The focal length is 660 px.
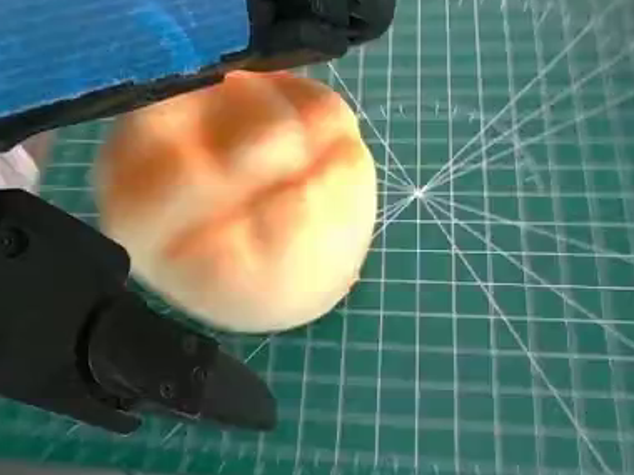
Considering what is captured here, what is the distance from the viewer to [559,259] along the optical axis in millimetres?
180

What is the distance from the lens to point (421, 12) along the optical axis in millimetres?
229

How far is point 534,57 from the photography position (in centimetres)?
21.5

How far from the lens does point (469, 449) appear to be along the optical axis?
15.8 centimetres

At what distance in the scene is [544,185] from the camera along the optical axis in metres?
0.19

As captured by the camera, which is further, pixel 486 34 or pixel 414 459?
pixel 486 34

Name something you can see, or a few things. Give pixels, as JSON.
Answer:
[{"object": "round bun", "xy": [234, 220]}]

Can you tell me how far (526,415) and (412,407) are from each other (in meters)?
0.03

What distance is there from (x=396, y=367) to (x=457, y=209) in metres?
0.05

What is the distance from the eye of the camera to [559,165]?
19.4 cm

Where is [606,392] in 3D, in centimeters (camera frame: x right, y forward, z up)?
(6.9, 16.2, -3.7)

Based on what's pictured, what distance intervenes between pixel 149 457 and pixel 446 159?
4.68 inches

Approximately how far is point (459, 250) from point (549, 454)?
0.06 metres

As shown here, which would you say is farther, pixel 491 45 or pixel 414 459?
pixel 491 45

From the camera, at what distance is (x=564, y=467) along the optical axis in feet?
0.51

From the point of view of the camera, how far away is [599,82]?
20.7cm

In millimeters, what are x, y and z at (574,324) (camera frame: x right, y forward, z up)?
(65, 171, -22)
